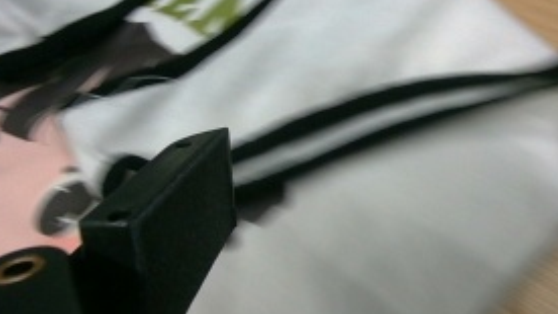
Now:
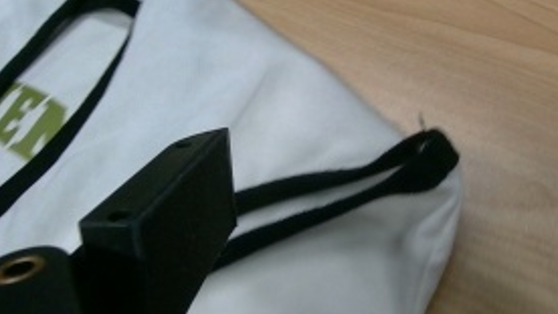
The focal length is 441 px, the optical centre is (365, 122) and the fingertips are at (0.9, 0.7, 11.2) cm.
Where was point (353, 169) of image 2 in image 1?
[522, 70]
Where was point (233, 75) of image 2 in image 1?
out of view
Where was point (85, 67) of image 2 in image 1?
out of view
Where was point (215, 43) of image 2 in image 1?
out of view
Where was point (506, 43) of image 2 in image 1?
out of view
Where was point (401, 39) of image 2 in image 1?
out of view
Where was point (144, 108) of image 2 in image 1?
[323, 5]
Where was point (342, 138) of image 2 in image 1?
[509, 49]
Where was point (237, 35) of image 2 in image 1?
out of view
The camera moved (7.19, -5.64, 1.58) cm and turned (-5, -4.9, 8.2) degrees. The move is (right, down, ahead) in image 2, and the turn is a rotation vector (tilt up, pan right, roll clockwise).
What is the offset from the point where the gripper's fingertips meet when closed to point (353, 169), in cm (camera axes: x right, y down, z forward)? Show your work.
Match in image 1: (522, 70)
Lens distortion: small
Without the rotation = (522, 70) rotated by (5, 4.9, -8.2) degrees = (556, 2)
Disparity in x = 556 - 353 = 203 px
Pixels from centre = 556 - 365 = 191 px
Depth = (focal length * move right - pixels from centre * move ahead) / disparity = (441 * 7.19 - 191 * 1.58) / 203 = (3170.79 - 301.78) / 203 = 2869.01 / 203 = 14.1 cm
Right of the camera = (x - centre x) * depth / focal length = (353 - 365) * 14.1 / 441 = -0.4 cm
Down from the camera = (y - centre y) * depth / focal length = (169 - 122) * 14.1 / 441 = 1.5 cm
From the fingertips = (right, down, depth) - fingertips = (-0.4, 1.5, 14.1) - (0.9, 0.7, 11.2) = (-1.3, 0.8, 2.9) cm
Between the fingers? no
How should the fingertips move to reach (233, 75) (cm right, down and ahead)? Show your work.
Match in image 1: out of view, so can't triangulate
Depth by eye: about 16.0 cm
Right of the camera = (x - centre x) * depth / focal length = (233 - 365) * 16.0 / 441 = -4.8 cm
Down from the camera = (y - centre y) * depth / focal length = (75 - 122) * 16.0 / 441 = -1.7 cm
From the fingertips = (right, down, depth) - fingertips = (-4.8, -1.7, 16.0) - (0.9, 0.7, 11.2) = (-5.7, -2.4, 4.8) cm
Between the fingers? no
